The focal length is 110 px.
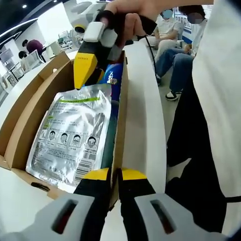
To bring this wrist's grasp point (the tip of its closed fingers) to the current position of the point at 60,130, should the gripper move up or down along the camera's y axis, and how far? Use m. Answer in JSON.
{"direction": "up", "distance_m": 0.039}

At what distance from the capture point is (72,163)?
11.2 cm

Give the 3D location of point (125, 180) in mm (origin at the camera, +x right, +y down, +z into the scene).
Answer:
(5, 52, 83)

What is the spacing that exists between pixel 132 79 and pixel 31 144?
0.29m

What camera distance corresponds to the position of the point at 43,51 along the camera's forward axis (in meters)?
1.83

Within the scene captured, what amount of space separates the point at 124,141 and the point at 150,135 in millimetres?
50

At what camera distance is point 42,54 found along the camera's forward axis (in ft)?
6.56

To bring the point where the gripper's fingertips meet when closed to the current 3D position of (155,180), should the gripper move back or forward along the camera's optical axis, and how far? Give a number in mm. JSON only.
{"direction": "forward", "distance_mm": 25}

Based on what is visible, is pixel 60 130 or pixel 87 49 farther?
pixel 60 130

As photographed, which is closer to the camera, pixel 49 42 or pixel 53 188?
pixel 53 188

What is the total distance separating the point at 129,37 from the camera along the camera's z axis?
5.72 inches

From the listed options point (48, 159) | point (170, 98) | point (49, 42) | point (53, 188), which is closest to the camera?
point (53, 188)

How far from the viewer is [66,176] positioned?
105 mm

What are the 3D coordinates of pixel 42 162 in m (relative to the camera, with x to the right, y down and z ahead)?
(-0.107, 0.057, 0.110)

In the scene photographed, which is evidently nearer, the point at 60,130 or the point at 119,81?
the point at 60,130

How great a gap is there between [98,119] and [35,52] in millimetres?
3161

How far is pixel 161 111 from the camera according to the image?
0.716 feet

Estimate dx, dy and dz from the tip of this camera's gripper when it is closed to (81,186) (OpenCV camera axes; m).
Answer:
(-0.018, -0.002, -0.054)

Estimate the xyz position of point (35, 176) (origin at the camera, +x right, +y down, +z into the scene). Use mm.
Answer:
(-122, 81, 101)

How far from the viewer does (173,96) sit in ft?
3.76

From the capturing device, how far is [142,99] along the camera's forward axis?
24.2cm

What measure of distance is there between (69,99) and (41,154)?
0.335 ft

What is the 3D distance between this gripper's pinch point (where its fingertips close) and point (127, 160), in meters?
0.06

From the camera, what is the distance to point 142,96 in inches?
9.78

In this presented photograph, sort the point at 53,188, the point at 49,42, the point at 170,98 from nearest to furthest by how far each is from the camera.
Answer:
the point at 53,188 → the point at 170,98 → the point at 49,42

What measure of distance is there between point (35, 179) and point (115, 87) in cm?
20.0

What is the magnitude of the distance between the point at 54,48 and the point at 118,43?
403.0cm
